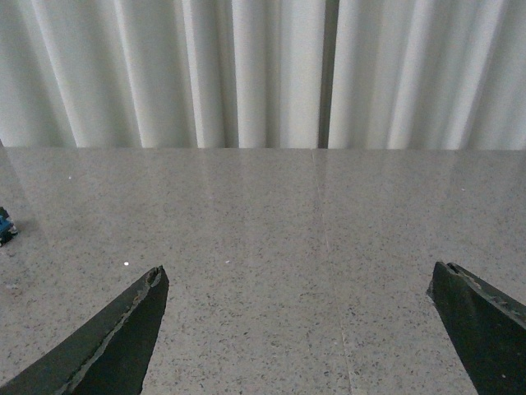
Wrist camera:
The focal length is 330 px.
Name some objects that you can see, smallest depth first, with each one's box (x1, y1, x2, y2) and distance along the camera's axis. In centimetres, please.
- black and blue object: [0, 207, 18, 247], 39.4 cm
- white curtain: [0, 0, 526, 149], 59.7 cm

